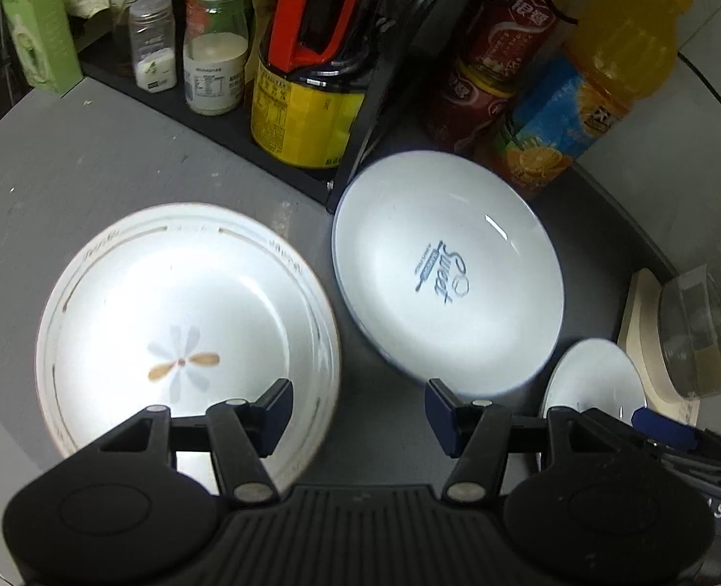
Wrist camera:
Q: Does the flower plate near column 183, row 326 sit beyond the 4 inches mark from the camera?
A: Yes
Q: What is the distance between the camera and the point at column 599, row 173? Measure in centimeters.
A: 33.7 centimeters
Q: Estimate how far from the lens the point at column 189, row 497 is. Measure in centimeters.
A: 5.3 centimeters
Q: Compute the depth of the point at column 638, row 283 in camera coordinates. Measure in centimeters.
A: 34.3 centimeters
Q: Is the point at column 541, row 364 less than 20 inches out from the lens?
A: Yes
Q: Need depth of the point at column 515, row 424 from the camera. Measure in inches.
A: 3.5 inches
